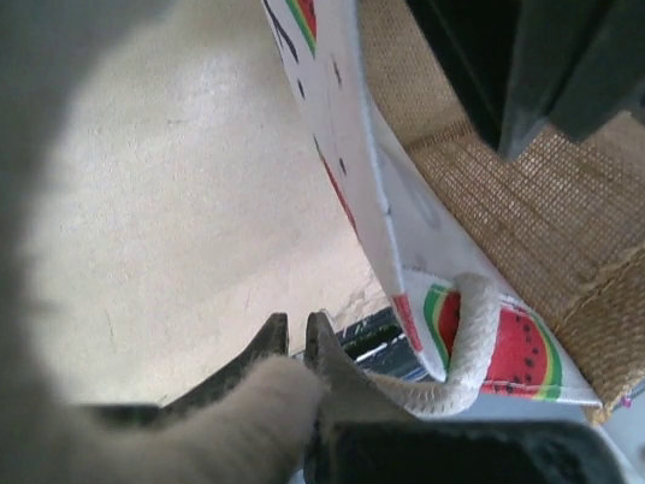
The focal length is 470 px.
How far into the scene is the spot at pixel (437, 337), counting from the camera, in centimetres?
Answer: 12.3 cm
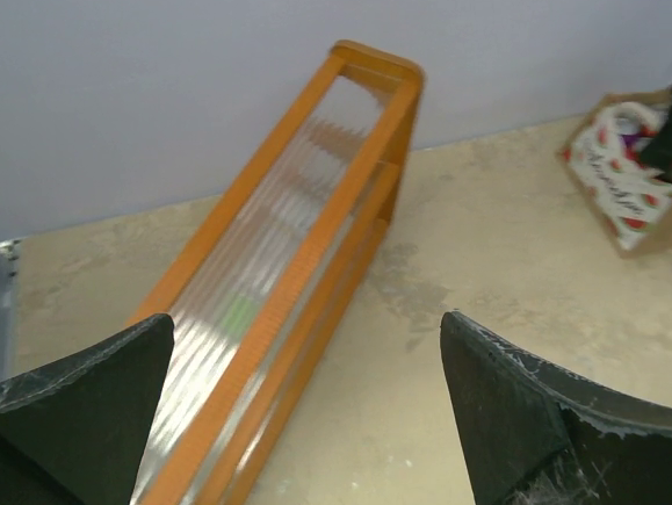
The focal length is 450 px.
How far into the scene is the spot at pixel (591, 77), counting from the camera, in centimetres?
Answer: 77.5 cm
